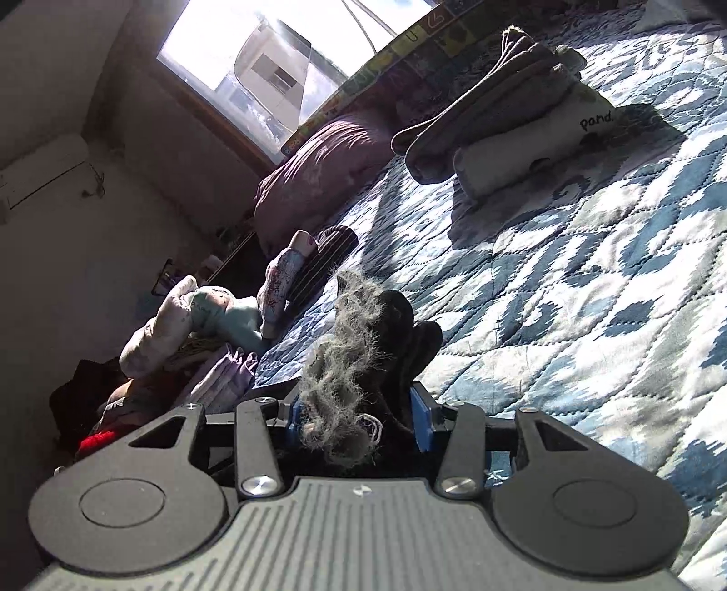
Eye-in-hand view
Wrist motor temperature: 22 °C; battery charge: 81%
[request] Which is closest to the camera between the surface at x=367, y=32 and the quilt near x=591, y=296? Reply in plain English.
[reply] The quilt near x=591, y=296 sits closer.
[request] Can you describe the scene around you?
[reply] I'm in a dim room with bright daylight coming through a window, and the view is tilted. A blue and white patterned quilt covers a large surface, with folded grey fabric and a purplish pillow on it. On the left there is a pile of clothes or other cloth items near a plain wall.
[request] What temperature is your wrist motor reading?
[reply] My wrist motor is reading 22 °C.
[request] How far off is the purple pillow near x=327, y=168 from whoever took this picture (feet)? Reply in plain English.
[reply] The camera is 4.0 ft from the purple pillow near x=327, y=168.
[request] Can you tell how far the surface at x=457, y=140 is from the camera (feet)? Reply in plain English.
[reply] It's about 1.1 ft away.
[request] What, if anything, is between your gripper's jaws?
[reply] There is a dark, bunched-up cloth item with fuzzy grey fibres between my jaws.
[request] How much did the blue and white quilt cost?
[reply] I can't tell what the quilt cost from a photo.
